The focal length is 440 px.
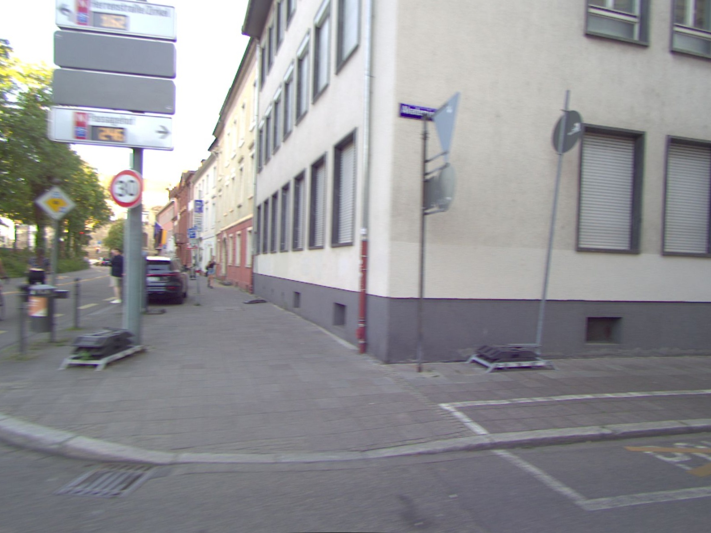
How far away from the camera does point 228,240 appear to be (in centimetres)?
2750

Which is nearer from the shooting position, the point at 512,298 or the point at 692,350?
the point at 512,298

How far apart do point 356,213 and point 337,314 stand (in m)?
2.21

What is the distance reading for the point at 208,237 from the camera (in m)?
38.9

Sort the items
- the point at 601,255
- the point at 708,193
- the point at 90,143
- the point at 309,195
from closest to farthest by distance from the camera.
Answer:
the point at 90,143 < the point at 601,255 < the point at 708,193 < the point at 309,195

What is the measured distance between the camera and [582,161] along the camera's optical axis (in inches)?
302

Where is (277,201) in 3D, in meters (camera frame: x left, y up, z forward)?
(2.57, 2.06, 14.35)

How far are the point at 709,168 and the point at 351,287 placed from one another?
23.1ft

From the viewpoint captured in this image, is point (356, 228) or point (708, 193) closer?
point (356, 228)

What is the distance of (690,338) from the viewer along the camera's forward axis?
8.26 metres

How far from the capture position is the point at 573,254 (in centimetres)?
747

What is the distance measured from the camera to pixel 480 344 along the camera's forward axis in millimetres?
6731

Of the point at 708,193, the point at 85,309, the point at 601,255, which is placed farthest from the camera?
the point at 85,309

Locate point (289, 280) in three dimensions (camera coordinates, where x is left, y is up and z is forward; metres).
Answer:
(1.91, -0.37, 12.61)

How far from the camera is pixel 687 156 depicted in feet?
27.5

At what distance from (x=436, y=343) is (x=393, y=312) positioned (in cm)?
86

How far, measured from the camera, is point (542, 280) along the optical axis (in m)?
7.02

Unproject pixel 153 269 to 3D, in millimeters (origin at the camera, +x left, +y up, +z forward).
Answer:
(6628, -86, 14127)

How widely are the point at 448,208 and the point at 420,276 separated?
3.68ft

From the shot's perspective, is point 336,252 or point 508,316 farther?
point 336,252

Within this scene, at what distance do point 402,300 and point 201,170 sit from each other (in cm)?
4152

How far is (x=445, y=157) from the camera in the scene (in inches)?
222

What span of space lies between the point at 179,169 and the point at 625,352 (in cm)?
5818
